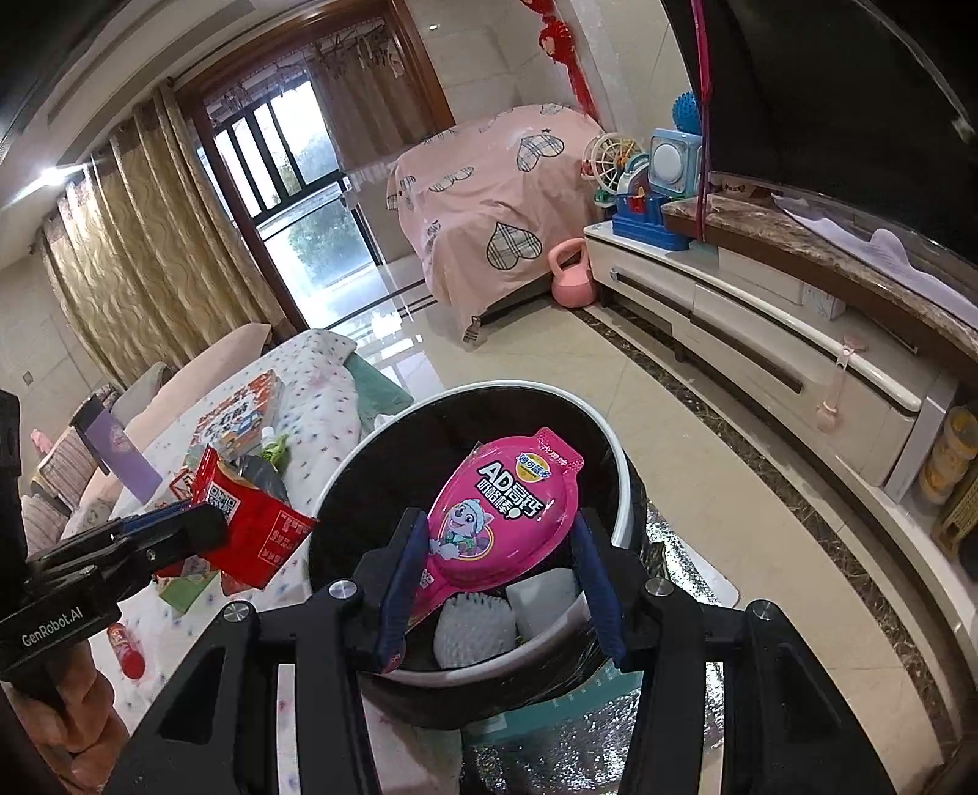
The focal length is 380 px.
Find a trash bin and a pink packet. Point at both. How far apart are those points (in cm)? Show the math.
Trash bin: pixel (402, 465), depth ≈ 28.4 cm
Pink packet: pixel (504, 512), depth ≈ 11.7 cm
Gap across the image ≈ 7.6 cm
Depth gap = 28.4 − 11.7 = 16.7 cm
Straight-line distance = √(gap across the image² + depth gap²) = √(7.6² + 16.7²) = 18.3 cm
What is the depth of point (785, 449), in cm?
65.9
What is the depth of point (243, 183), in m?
2.490
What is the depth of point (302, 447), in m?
0.340
